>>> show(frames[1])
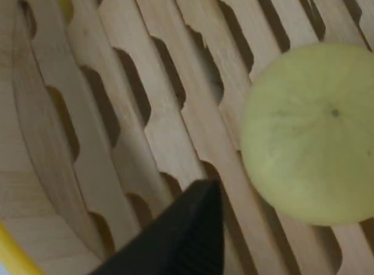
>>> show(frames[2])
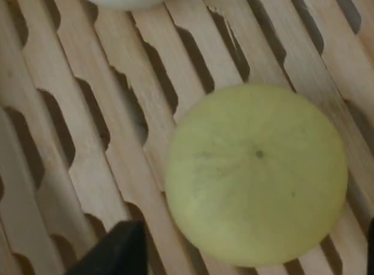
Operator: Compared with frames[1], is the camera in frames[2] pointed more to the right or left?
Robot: Right
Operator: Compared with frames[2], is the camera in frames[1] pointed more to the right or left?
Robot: Left
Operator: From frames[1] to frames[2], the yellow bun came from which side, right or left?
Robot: Right
